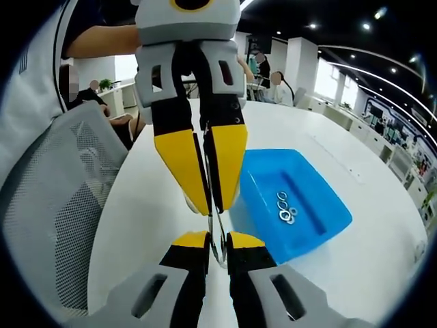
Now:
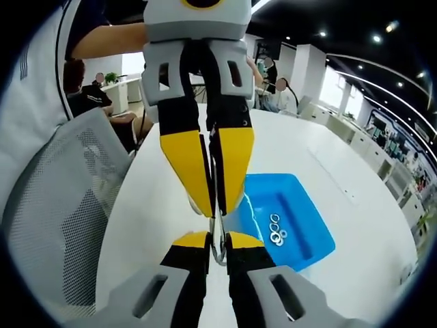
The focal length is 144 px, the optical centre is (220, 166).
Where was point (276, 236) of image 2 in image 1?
[286, 214]
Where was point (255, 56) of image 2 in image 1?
[246, 52]
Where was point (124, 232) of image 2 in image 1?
[119, 222]
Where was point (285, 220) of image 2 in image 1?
[294, 198]
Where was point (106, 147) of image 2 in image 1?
[102, 139]
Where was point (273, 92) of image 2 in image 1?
[268, 86]
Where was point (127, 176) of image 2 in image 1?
[123, 167]
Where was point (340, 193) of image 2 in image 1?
[345, 173]
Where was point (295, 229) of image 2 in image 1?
[305, 206]
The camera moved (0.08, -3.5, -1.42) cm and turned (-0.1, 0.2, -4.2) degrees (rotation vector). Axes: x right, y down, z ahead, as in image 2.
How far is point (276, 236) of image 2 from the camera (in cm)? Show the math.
Match in image 1: (286, 214)
Lens distortion: too large to triangulate
Depth ≈ 20.4 cm
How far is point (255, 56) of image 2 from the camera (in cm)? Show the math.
Match in image 1: (246, 52)
Lens distortion: too large to triangulate
Depth ≈ 153.2 cm
